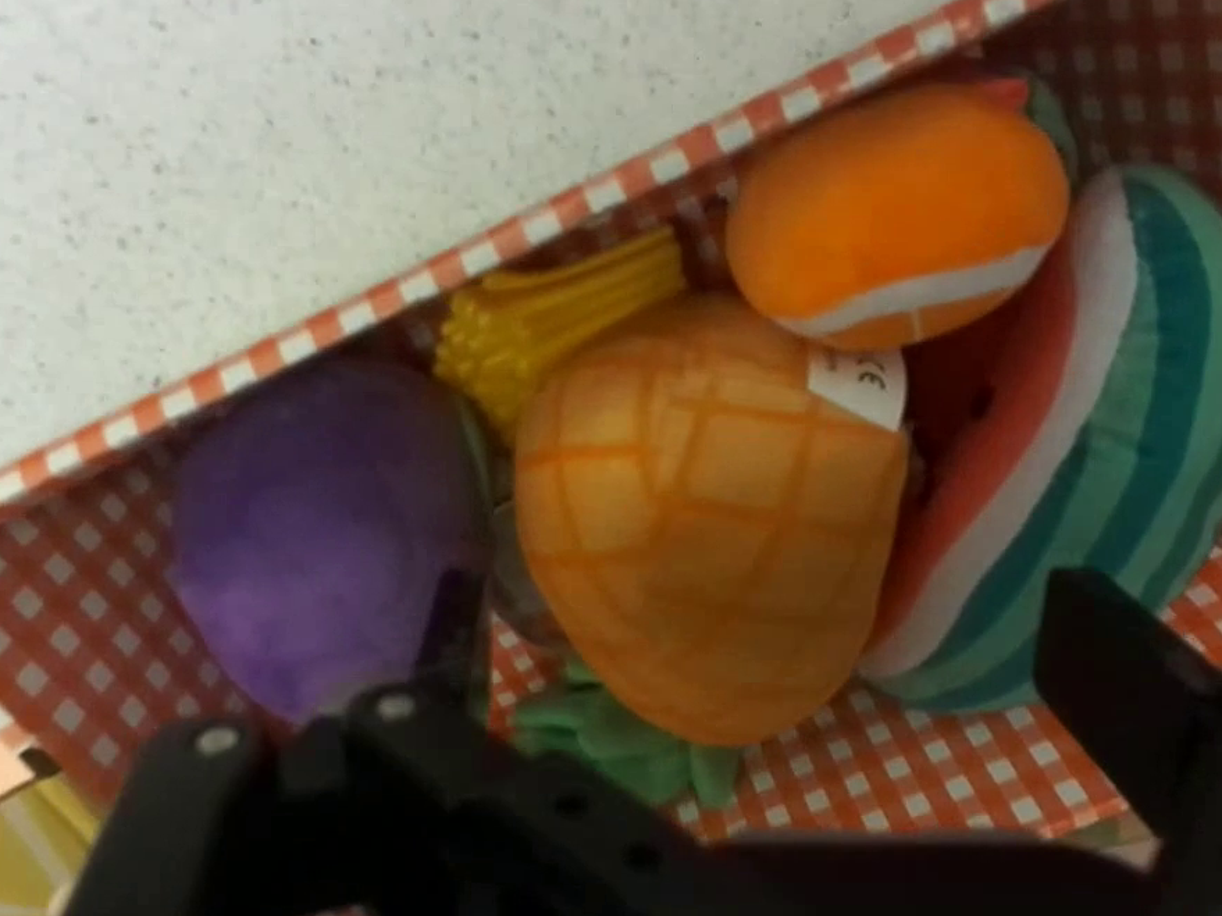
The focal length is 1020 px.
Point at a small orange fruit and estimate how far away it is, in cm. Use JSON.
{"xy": [894, 207], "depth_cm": 16.9}
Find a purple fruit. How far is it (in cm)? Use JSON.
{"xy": [317, 541], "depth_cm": 20.5}
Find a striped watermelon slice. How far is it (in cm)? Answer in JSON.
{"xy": [1151, 445], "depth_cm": 18.3}
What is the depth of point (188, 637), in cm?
23.4
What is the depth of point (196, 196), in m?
0.243
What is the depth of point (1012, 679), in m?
0.219
